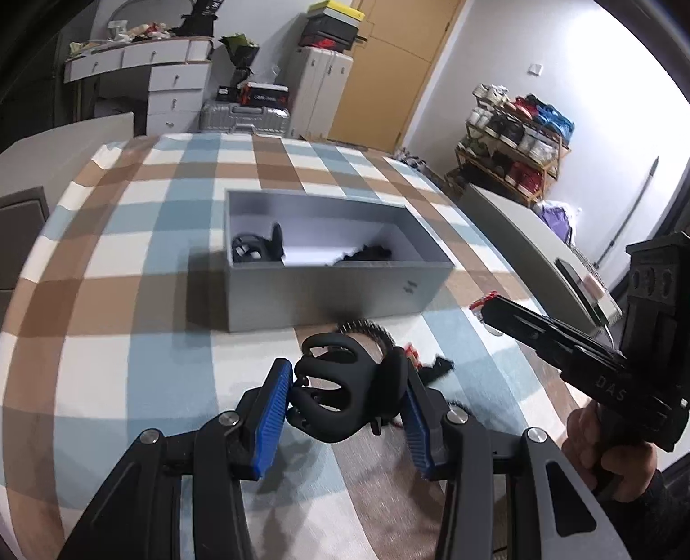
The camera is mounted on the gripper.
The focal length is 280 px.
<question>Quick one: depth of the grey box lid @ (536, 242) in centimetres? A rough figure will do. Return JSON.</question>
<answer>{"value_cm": 46}</answer>
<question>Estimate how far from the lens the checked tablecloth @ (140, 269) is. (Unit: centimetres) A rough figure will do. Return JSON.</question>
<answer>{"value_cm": 19}</answer>
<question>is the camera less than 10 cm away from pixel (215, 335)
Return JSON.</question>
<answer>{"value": false}</answer>
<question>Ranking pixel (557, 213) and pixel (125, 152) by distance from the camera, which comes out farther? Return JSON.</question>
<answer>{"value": "pixel (557, 213)"}</answer>
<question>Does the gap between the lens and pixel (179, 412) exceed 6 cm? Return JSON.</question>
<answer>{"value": true}</answer>
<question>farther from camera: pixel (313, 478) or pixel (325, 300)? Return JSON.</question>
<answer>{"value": "pixel (325, 300)"}</answer>
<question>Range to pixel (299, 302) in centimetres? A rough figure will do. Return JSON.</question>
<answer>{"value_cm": 19}</answer>
